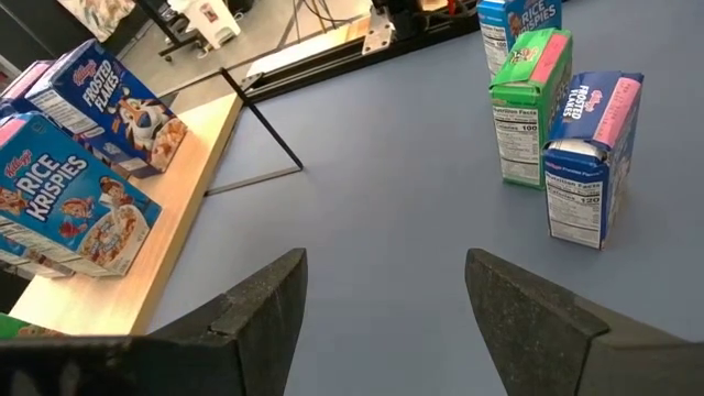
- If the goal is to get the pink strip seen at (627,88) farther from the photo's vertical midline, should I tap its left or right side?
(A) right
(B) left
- (B)
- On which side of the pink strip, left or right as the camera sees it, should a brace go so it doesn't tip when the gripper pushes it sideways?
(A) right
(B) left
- (A)
